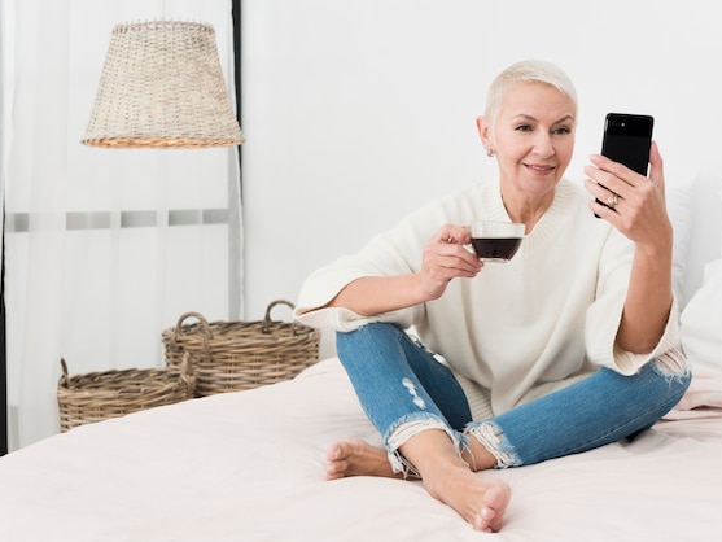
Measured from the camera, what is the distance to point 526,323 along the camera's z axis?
1.94 m

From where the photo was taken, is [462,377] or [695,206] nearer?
[462,377]

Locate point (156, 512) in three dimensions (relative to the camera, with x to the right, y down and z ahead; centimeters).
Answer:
(-28, 33, 138)

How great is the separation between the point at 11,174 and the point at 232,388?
2.99ft

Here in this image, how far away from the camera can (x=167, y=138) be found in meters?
2.80

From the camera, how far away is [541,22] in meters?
3.13

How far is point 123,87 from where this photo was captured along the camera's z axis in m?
2.82

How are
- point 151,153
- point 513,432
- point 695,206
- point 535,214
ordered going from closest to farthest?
1. point 513,432
2. point 535,214
3. point 695,206
4. point 151,153

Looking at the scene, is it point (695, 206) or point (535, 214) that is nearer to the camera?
point (535, 214)

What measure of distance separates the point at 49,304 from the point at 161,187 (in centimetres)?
67

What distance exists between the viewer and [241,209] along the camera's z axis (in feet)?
13.0

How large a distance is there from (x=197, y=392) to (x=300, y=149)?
116 cm

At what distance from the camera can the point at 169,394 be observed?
2.84m

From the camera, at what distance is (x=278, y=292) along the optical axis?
13.0ft

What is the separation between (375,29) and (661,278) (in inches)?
85.5

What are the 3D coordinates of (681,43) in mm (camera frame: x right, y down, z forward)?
(913, -648, 2842)

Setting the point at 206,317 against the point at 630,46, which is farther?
the point at 206,317

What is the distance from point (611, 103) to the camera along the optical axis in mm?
2998

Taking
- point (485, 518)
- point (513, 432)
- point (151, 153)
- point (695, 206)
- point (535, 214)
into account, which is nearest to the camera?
point (485, 518)

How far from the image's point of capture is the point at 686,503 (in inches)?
53.5

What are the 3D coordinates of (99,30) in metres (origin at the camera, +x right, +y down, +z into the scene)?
(-0.84, -0.77, 3.23)

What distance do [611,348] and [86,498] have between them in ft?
2.82

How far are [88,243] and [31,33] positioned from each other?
2.20ft
